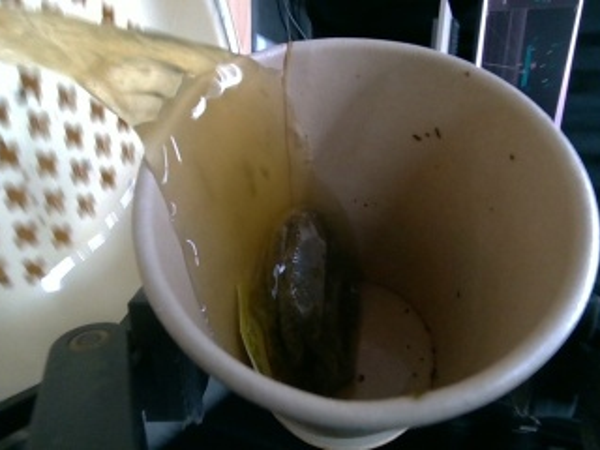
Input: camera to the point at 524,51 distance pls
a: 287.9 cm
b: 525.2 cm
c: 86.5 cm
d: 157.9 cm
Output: d
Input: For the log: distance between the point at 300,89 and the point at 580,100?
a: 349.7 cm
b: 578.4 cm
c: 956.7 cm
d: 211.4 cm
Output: d
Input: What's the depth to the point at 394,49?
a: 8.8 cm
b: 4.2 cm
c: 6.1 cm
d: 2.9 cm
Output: a
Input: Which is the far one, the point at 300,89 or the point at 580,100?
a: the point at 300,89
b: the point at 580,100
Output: b
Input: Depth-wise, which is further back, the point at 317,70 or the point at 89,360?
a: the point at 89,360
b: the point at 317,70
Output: b
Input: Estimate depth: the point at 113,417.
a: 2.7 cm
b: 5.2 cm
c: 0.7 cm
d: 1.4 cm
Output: b
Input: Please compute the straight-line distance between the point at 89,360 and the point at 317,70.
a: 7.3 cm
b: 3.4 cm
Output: a
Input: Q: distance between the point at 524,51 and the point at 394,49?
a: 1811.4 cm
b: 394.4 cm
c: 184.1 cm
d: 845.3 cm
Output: c
